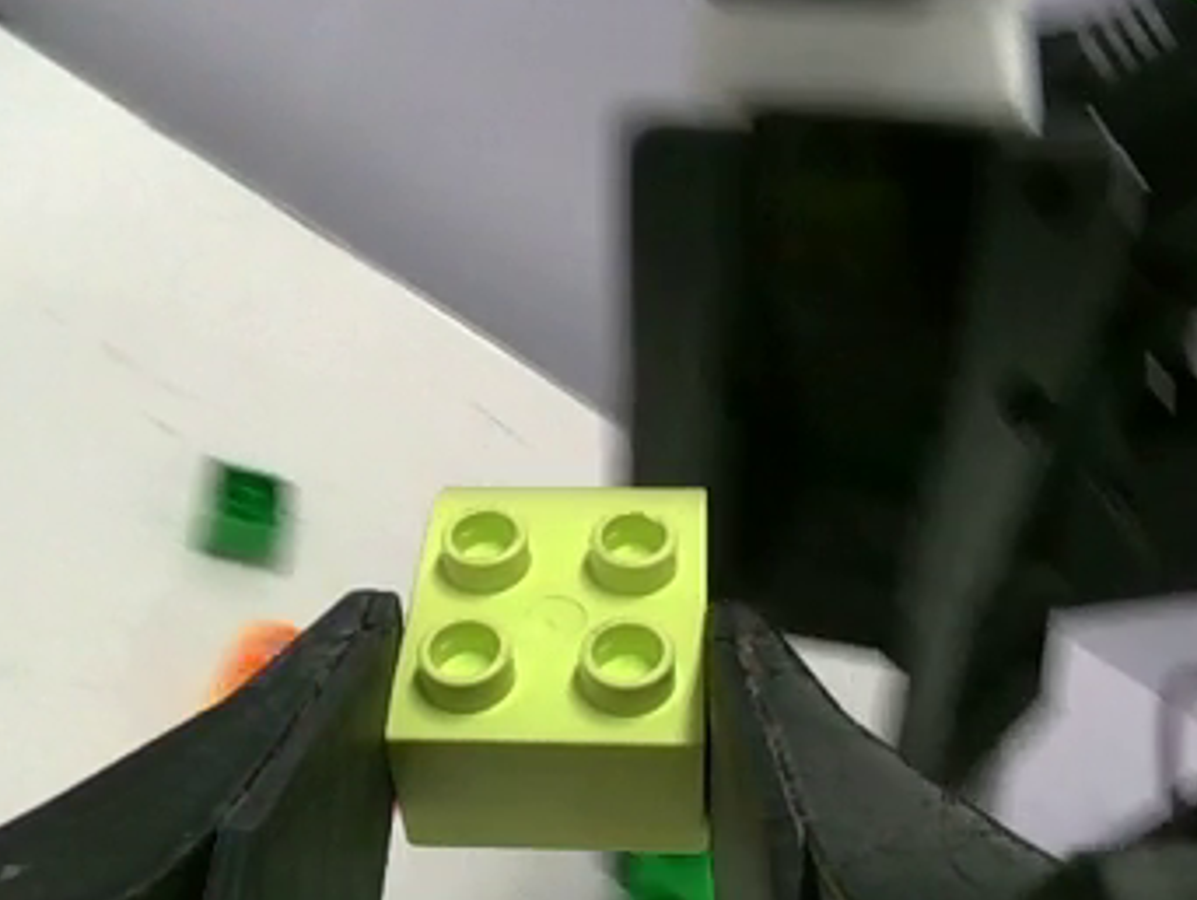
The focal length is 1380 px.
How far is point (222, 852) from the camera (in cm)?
8.2
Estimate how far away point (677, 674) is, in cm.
13.6
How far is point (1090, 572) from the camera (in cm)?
33.1
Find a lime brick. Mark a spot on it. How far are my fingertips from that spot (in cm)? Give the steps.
Where the fingertips would meet: pixel (554, 627), depth: about 14.9 cm
Lime brick: pixel (554, 712), depth: about 13.4 cm
Ahead = object depth - fingertip depth = 13.4 - 14.9 = -1.5 cm
Right of the fingertips: about 0.1 cm
Down from the fingertips: about 0.7 cm
Straight-line distance = sqrt(ahead^2 + right^2 + down^2) = sqrt((-1.5)^2 + 0.1^2 + 0.7^2) = 1.7 cm
